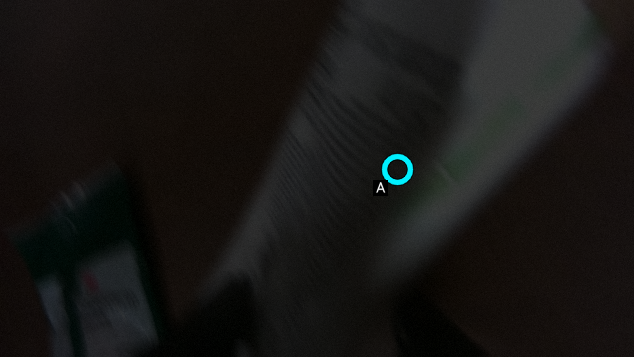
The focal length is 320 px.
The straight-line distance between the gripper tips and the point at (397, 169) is four centimetres.
